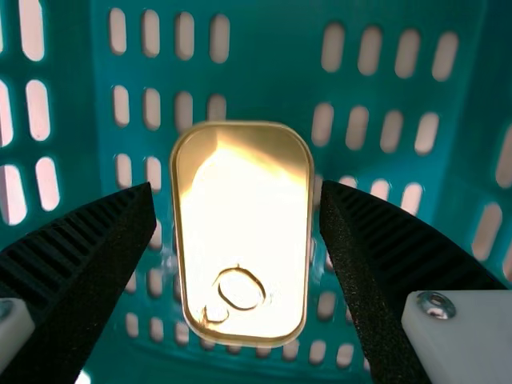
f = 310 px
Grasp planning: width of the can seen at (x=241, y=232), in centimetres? Looks like 6.0 centimetres.
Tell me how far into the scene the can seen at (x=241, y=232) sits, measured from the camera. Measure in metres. The camera is 0.134 metres from the can seen at (x=241, y=232).
